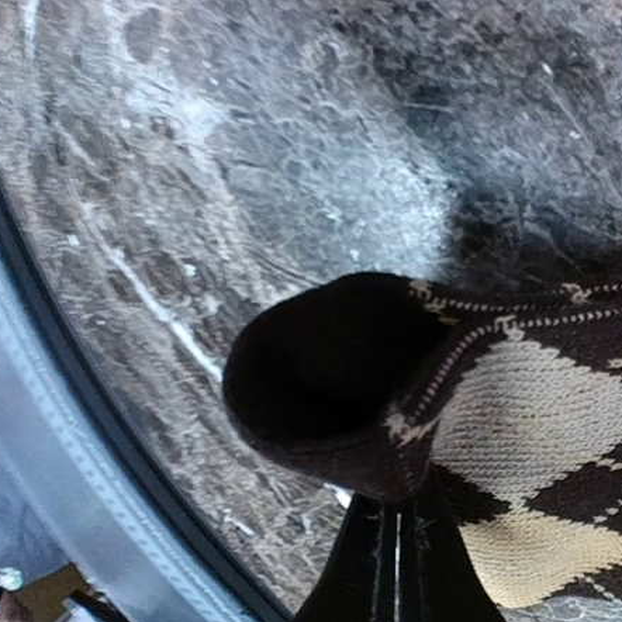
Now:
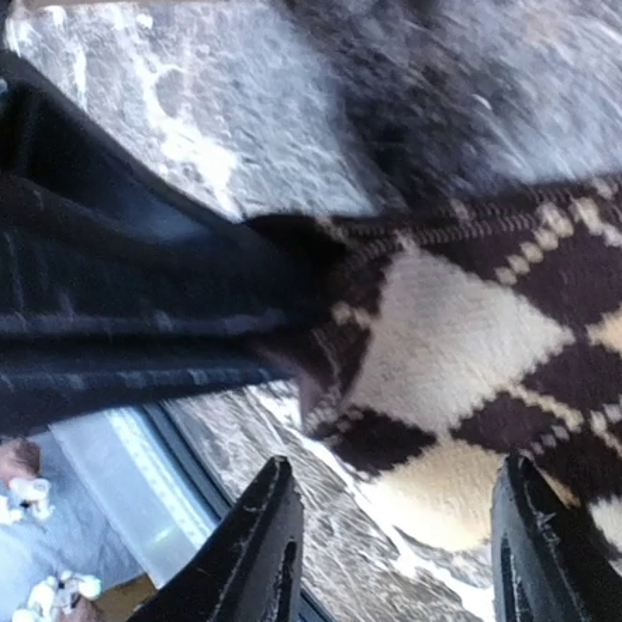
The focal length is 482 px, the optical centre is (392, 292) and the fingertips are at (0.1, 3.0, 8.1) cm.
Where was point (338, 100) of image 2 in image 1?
[365, 51]
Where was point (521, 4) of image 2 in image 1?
out of view
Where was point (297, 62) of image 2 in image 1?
[316, 5]
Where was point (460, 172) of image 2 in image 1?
[509, 140]
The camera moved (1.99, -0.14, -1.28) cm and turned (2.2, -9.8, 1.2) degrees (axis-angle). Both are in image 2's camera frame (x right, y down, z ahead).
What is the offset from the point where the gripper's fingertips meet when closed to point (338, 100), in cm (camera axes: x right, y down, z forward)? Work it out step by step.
Same point in image 1: (365, 51)
Lens distortion: significant, but it mostly cancels in the depth
Corrected for the turn = (365, 51) rotated by (-2.2, 9.8, -1.2) degrees = (443, 73)
Disparity in x = 443 - 338 = 105 px
Pixels from centre = 443 - 392 = 51 px
Depth = (focal length * move right - pixels from centre * move ahead) / disparity = (482 * 1.99 - 51 * (-1.28)) / 105 = (959.18 - (-65.28)) / 105 = 1024.46 / 105 = 9.8 cm
Right of the camera: about -1.2 cm
Down from the camera: about -4.1 cm
Offset = (right, down, depth) - fingertips = (-1.2, -4.1, 9.8) - (0.1, 3.0, 8.1) = (-1.3, -7.1, 1.7) cm
If I closed now, would that point be between the fingertips? no
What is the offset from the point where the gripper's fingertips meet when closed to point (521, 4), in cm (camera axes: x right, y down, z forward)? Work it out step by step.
Same point in image 1: out of view, so can't triangulate
Depth: about 6.9 cm
Right of the camera: about 2.1 cm
Down from the camera: about -4.8 cm
Offset = (right, down, depth) - fingertips = (2.1, -4.8, 6.9) - (0.1, 3.0, 8.1) = (2.0, -7.8, -1.2) cm
If I closed now, would that point be between the fingertips? no
